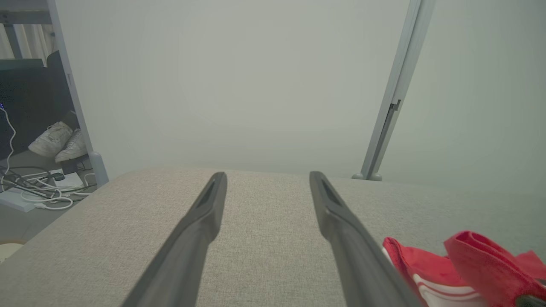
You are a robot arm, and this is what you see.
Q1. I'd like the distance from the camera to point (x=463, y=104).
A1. Approximately 64.6cm

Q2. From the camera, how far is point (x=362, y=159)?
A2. Approximately 73.7cm

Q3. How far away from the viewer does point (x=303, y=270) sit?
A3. Approximately 23.2cm

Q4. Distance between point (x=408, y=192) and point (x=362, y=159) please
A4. Approximately 33.3cm

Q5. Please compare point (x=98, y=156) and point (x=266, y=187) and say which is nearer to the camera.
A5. Point (x=266, y=187)

